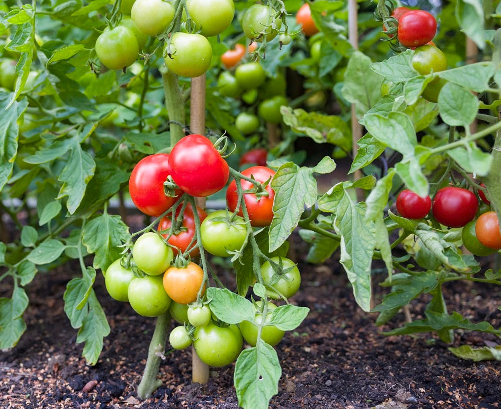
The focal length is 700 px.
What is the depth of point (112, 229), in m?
0.89
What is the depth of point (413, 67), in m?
0.77
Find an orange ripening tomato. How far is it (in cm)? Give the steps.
Position in the image: (306, 20)
Edges: (301, 6), (311, 35)
Span in the image = √((311 − 301)² + (35 − 6)²) = 31 px
Actual span ≈ 5.5 cm
Depth = focal length × actual span ÷ span in the image = 700 × 5.5 ÷ 31 = 124.2 cm
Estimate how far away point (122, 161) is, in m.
1.03
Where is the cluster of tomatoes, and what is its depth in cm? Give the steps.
Position in the image: (181, 237)
Edges: (187, 135), (209, 364)
Span in the image = √((209 − 187)² + (364 − 135)²) = 230 px
Actual span ≈ 25.6 cm
Depth = focal length × actual span ÷ span in the image = 700 × 25.6 ÷ 230 = 77.9 cm
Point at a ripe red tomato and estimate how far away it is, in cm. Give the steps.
Position in the image: (151, 185)
Edges: (151, 154), (151, 215)
Span in the image = 215 − 154 = 61 px
Actual span ≈ 6.9 cm
Depth = focal length × actual span ÷ span in the image = 700 × 6.9 ÷ 61 = 79.2 cm
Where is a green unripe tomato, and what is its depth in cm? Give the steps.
Position in the image: (266, 331)
Edges: (240, 330), (284, 331)
Span in the image = √((284 − 240)² + (331 − 330)²) = 44 px
Actual span ≈ 4.8 cm
Depth = focal length × actual span ÷ span in the image = 700 × 4.8 ÷ 44 = 76.4 cm
